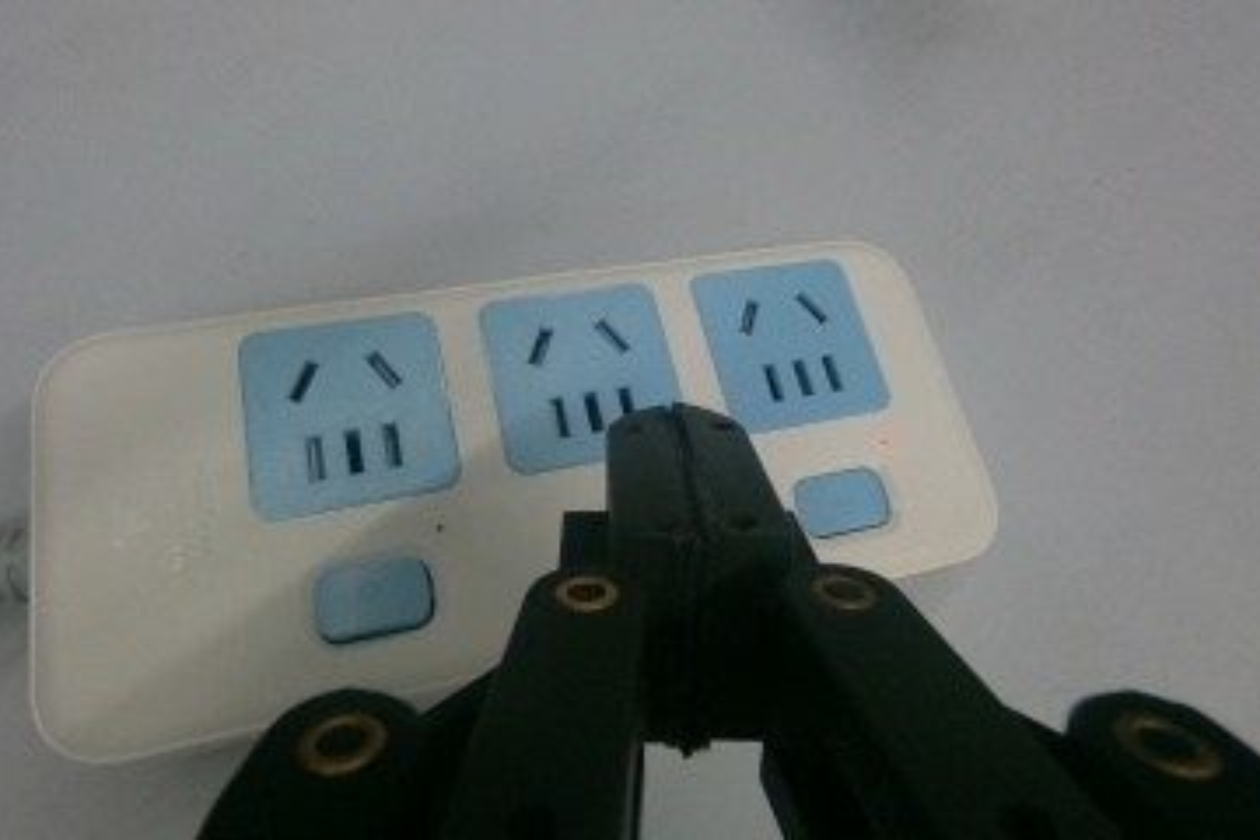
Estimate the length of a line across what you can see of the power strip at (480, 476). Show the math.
Actual size ≈ 16.4 cm
Opposite edges: (31, 563), (945, 387)
Apparent size = sqrt((945 - 31)^2 + (563 - 387)^2) = 931 px
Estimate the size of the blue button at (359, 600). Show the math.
Actual size ≈ 1.8 cm
Opposite edges: (317, 609), (431, 586)
Apparent size = sqrt((431 - 317)^2 + (609 - 586)^2) = 116 px
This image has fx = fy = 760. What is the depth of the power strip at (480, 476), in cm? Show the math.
Depth = focal length * actual size / apparent size = 760 * 16.4 / 931 = 13.4 cm
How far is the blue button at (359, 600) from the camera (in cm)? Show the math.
Depth = focal length * actual size / apparent size = 760 * 1.8 / 116 = 11.8 cm
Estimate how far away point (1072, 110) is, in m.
0.229
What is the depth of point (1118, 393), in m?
0.196
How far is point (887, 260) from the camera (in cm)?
16.2
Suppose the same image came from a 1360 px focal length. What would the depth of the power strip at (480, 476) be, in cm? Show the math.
Depth = focal length * actual size / apparent size = 1360 * 16.4 / 931 = 24.0 cm
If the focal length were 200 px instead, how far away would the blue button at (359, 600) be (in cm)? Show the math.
Depth = focal length * actual size / apparent size = 200 * 1.8 / 116 = 3.1 cm
